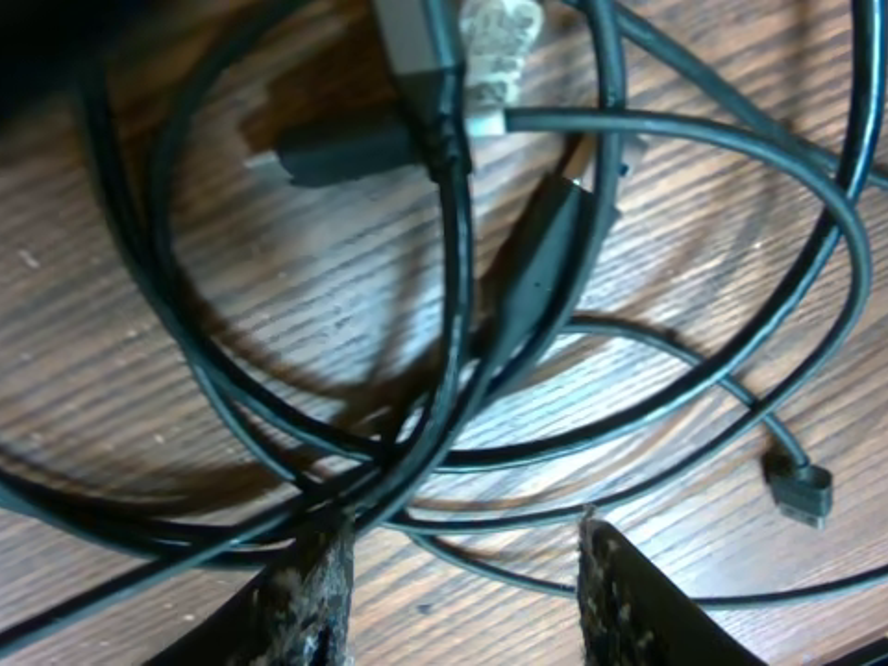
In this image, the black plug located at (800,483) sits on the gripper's right.
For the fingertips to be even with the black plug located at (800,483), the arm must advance 61 millimetres.
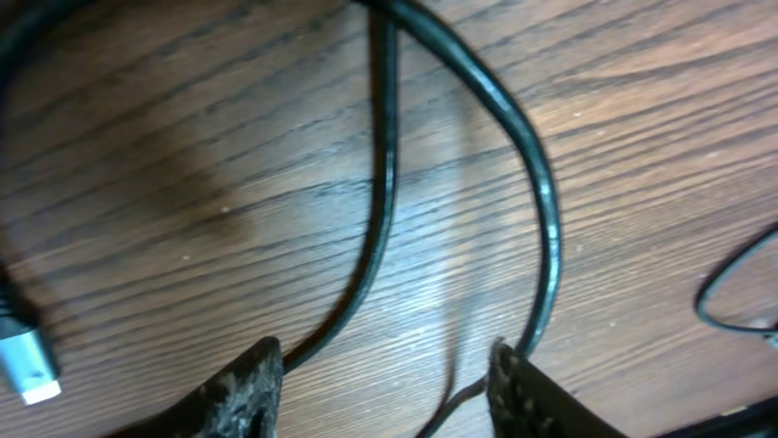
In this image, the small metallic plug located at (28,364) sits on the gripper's left.
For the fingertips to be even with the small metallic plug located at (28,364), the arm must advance 7 millimetres.
